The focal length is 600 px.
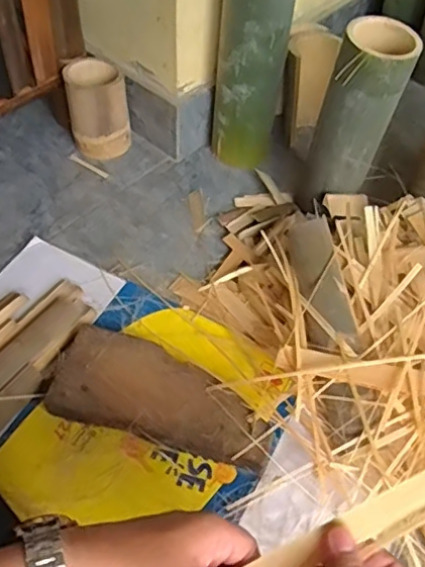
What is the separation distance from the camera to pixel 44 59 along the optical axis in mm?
836

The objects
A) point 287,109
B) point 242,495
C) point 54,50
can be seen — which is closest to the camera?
point 242,495

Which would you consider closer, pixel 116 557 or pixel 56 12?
pixel 116 557

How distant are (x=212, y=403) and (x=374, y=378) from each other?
0.562 ft

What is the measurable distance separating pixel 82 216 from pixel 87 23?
1.001ft

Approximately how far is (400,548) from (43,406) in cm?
38.6

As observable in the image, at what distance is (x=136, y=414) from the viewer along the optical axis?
0.621 meters

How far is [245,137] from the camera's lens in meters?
0.877

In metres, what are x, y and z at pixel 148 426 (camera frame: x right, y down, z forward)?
(-0.065, 0.146, 0.618)

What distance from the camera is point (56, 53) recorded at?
33.20 inches

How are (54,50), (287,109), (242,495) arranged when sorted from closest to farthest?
(242,495), (54,50), (287,109)

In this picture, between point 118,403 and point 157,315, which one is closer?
point 118,403

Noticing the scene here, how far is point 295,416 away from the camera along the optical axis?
621 mm

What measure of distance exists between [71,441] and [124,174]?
0.422m

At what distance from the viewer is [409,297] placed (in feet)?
2.187

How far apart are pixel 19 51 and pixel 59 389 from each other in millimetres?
468

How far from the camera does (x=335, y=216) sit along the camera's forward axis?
0.760 meters

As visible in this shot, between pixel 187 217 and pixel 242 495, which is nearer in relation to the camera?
pixel 242 495

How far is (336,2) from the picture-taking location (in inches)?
41.53

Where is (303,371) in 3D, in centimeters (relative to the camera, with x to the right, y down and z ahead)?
(9.6, 9.3, 63.4)

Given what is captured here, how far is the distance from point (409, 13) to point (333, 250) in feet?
1.887

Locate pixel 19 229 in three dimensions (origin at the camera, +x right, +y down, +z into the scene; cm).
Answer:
(-26.3, -7.3, 81.7)

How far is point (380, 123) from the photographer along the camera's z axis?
70.4 centimetres
